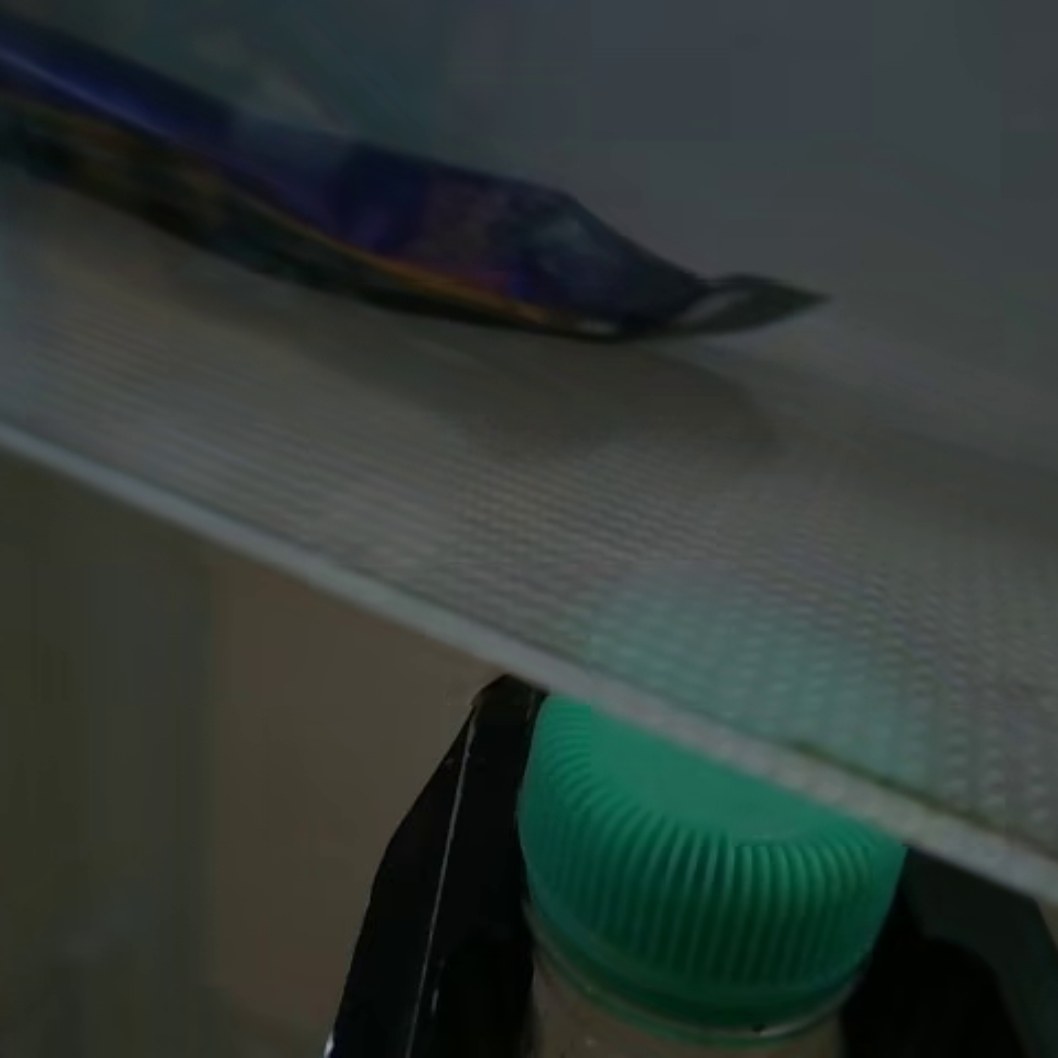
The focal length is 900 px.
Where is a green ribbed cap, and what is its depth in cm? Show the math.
Position in the image: (715, 898)
Endpoints: (520, 816), (861, 962)
Size in the image = sqrt((861 - 520)^2 + (962 - 816)^2) = 371 px
Physical size: about 2.5 cm
Distance from the camera = focal length * physical size / size in the image = 900 * 2.5 / 371 = 6.1 cm
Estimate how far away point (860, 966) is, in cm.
6.4
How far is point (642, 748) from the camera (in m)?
0.063
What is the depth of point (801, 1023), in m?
0.063
